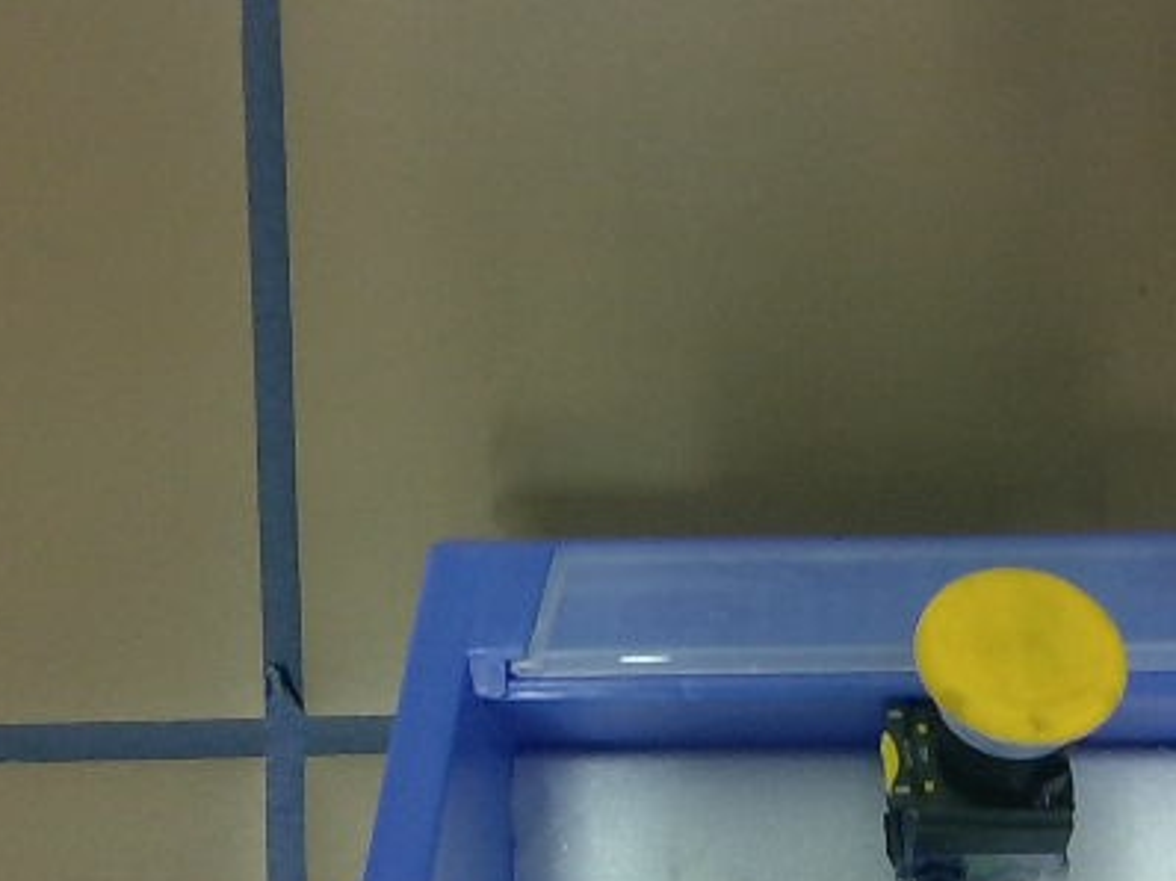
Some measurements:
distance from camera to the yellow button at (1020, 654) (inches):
9.8
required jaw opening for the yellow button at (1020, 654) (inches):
1.5
